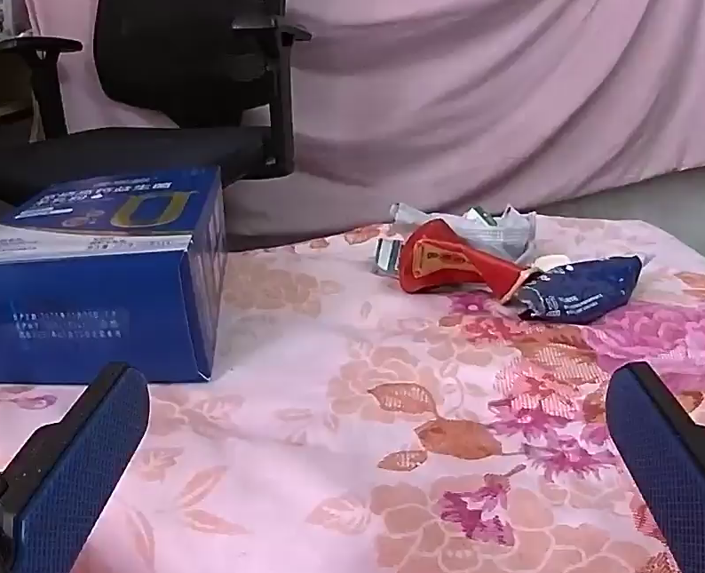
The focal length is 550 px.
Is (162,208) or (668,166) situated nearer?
(162,208)

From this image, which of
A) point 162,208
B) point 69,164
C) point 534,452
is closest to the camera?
point 534,452

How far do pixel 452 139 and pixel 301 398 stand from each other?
104.4 centimetres

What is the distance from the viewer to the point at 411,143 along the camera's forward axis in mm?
1192

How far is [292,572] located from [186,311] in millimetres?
140

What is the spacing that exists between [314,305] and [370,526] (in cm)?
19.1

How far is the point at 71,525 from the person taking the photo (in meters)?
0.076

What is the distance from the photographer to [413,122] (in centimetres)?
117.1

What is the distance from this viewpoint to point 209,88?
3.388 feet

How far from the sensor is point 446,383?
0.265 m

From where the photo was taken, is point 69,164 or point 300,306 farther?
point 69,164

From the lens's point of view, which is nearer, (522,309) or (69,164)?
(522,309)

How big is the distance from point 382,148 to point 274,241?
0.336 meters

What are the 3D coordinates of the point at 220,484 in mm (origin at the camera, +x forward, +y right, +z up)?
(190, -49, -74)

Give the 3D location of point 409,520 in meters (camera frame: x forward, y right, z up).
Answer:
(0.177, 0.019, -0.082)

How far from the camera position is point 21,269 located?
23.3 cm

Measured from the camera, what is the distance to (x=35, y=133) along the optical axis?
1000 millimetres

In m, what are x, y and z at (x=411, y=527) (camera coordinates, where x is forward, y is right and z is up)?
(0.173, 0.019, -0.083)

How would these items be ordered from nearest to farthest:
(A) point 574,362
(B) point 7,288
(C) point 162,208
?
(B) point 7,288
(A) point 574,362
(C) point 162,208

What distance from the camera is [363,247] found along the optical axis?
478mm

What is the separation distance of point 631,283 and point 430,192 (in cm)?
92.0

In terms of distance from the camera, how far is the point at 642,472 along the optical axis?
3.45 inches

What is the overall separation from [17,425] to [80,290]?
0.074 m
